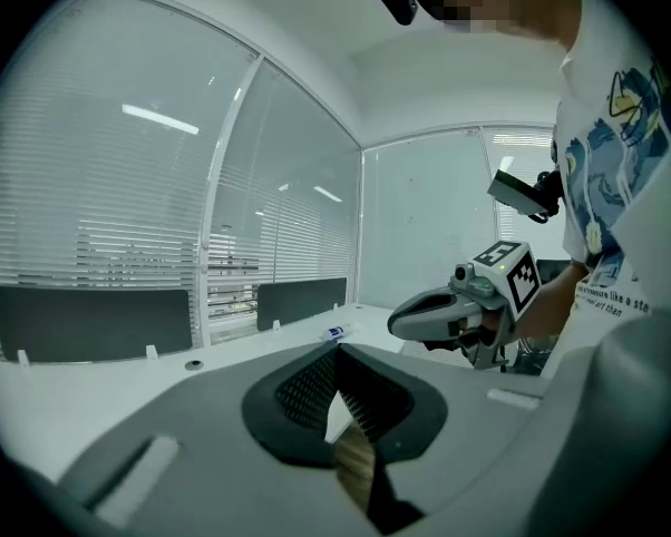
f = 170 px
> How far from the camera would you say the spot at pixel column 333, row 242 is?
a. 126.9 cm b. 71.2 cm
a
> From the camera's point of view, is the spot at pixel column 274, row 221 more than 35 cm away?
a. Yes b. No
a
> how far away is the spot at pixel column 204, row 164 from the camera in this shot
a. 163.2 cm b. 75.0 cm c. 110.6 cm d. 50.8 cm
d
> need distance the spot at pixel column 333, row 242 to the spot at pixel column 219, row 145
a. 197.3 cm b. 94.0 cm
b
